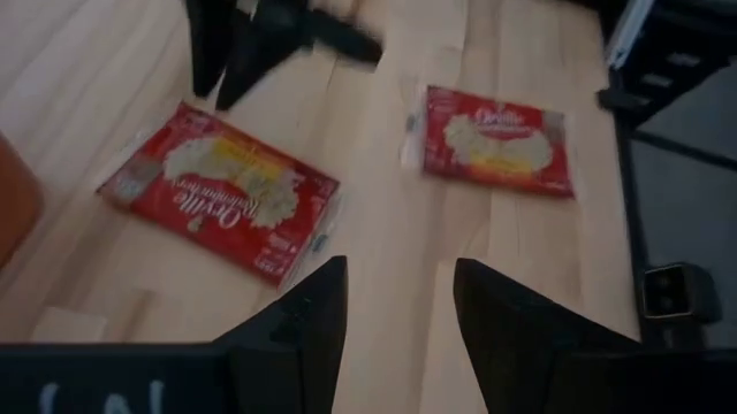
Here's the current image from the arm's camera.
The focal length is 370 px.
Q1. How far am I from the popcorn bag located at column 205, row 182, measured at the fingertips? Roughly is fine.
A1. 24 centimetres

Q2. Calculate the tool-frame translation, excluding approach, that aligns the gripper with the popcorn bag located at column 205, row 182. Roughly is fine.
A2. left: 15 centimetres, down: 3 centimetres

